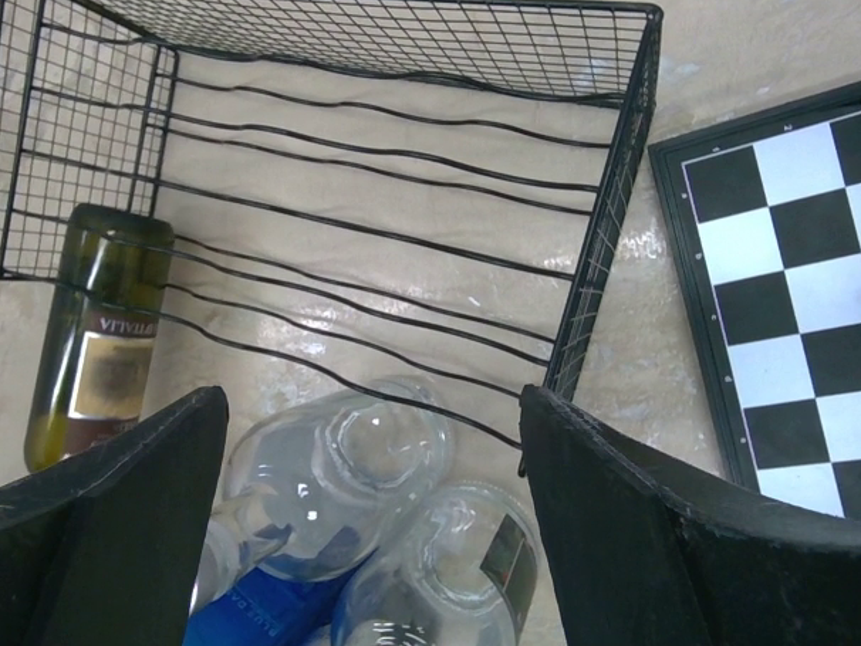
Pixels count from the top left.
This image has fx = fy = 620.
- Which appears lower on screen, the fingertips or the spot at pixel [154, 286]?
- The fingertips.
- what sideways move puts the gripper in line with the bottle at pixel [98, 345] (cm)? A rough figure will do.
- 19 cm to the left.
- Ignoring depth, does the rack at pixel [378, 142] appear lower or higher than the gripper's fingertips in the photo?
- Higher.
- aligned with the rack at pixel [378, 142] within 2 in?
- No.
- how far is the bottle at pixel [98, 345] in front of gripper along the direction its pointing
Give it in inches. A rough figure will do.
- About 8 in.
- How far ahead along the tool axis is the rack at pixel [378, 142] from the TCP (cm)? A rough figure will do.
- About 31 cm.
